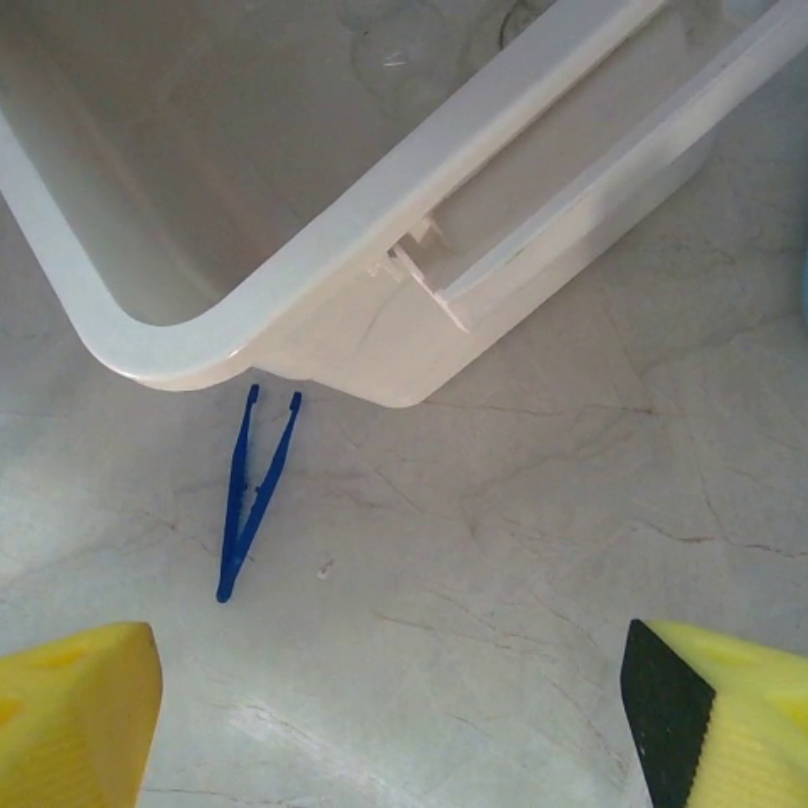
Question: How much should the end effector move right or left, up or down, and forward or back to get to the translucent white plastic bin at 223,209 (millimetres)? A rough figure will do.
Answer: left: 91, up: 9 and forward: 309

Question: What's the left-right separation from the fingertips to the blue tweezers at 238,534 (millimetres)? A rough figure will do.
Answer: left: 72

Question: what is distance of the blue tweezers at 238,534 to the camera
[millimetres] A rough figure will do.
Answer: 324

